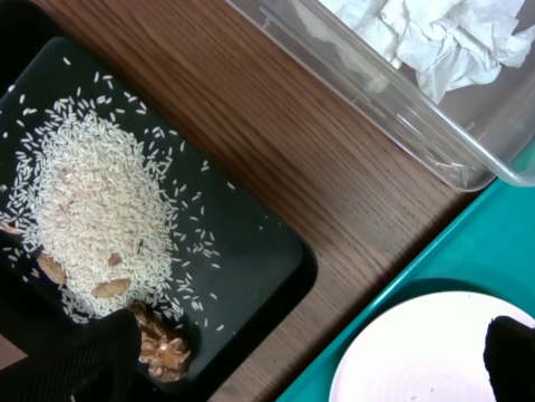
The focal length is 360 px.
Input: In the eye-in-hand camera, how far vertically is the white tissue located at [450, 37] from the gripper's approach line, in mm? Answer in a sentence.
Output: In the wrist view, the vertical jog that puts the tool tip in line with the white tissue located at [450, 37] is 65 mm up.
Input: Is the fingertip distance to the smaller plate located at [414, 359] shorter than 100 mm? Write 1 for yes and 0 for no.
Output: 0
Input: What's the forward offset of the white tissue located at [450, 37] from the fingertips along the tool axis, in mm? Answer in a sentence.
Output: In the pointing direction, the distance still to close between the jaws and the white tissue located at [450, 37] is 182 mm.
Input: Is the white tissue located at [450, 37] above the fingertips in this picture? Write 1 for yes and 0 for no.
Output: 1.
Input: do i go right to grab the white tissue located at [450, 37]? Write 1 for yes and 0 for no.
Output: 1
